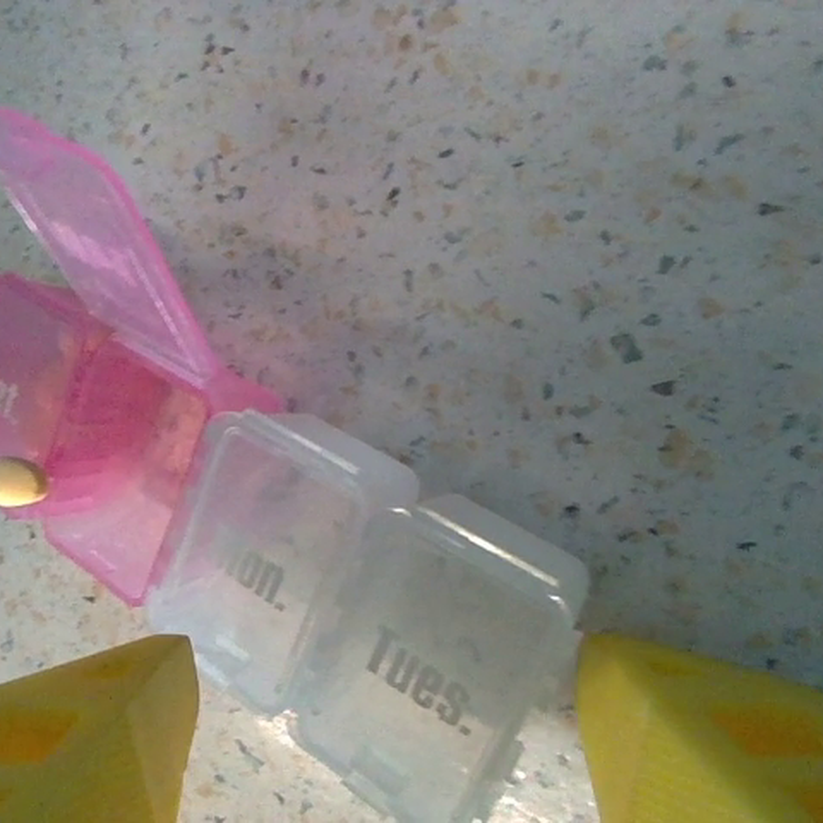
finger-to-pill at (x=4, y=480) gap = 70 millimeters
